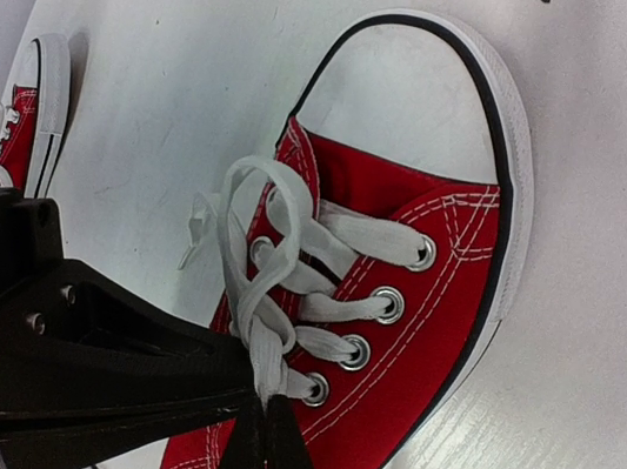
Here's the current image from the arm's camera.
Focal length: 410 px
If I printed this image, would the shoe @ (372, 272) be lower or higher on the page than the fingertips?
Higher

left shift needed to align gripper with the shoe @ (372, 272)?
No

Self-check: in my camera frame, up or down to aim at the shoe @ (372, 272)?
up

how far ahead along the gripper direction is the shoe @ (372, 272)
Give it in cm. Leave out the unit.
2.5

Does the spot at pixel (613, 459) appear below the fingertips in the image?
Yes

